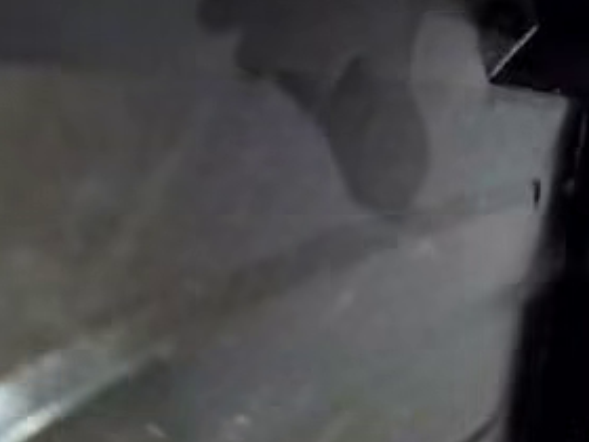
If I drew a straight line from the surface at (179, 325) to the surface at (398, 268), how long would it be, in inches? Around 1.8 inches.
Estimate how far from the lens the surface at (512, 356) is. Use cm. About 15.6 centimetres from the camera.
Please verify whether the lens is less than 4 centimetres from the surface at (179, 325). no
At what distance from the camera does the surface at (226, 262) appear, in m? Around 0.086 metres.
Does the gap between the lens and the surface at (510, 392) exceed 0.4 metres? no
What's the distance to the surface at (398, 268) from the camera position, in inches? The camera is 4.6 inches from the surface at (398, 268).
